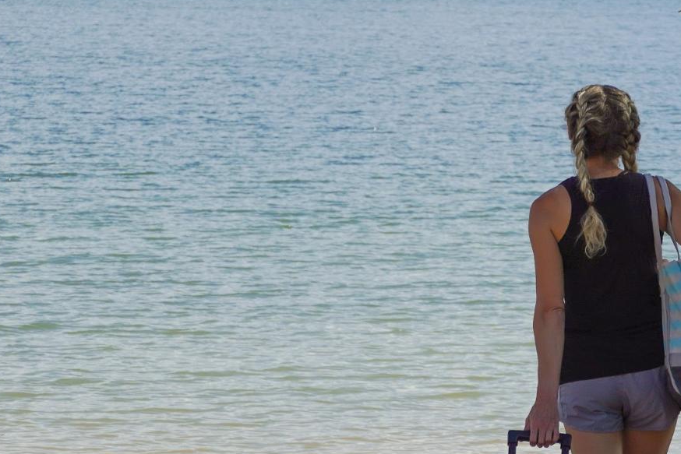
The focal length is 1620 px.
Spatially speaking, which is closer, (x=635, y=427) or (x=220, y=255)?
(x=635, y=427)

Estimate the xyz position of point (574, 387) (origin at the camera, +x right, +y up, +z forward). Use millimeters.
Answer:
(753, -515, 5165)

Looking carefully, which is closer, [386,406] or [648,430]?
[648,430]

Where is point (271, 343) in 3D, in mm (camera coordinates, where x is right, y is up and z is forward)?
(-610, -1028, 14293)

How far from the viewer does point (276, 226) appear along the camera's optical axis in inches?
866

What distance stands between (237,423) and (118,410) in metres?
0.92

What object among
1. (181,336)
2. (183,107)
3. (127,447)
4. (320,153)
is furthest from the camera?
(183,107)

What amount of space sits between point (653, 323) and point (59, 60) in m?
54.2

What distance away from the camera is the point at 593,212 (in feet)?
16.4

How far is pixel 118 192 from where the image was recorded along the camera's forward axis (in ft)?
82.9

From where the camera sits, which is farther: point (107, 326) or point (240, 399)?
point (107, 326)

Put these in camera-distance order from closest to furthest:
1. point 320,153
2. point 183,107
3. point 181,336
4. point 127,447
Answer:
point 127,447 < point 181,336 < point 320,153 < point 183,107

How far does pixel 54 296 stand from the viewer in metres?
16.3

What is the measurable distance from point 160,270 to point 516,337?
509 cm

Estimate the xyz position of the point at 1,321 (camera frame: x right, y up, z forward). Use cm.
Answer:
(-312, -87, 1493)

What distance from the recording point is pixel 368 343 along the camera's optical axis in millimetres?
14221

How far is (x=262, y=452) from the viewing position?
35.1 ft

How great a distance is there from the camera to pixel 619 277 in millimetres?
5103

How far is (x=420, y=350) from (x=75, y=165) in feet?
52.2

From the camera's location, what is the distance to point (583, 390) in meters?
5.14

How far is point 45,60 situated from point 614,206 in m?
54.1

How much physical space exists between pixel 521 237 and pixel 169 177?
340 inches

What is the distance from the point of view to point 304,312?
15.7m
